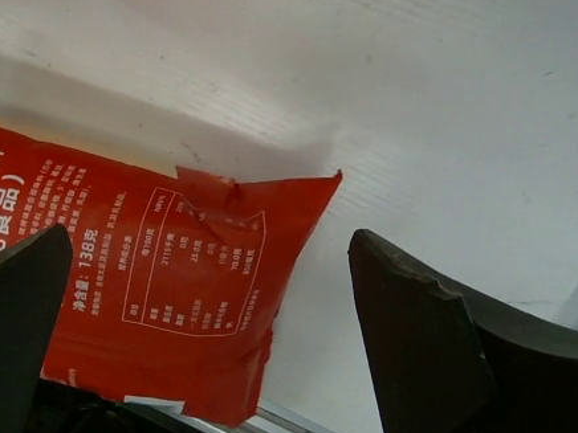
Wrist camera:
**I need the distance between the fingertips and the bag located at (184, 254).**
Right now, the bag located at (184, 254) is 91 mm from the gripper tips.

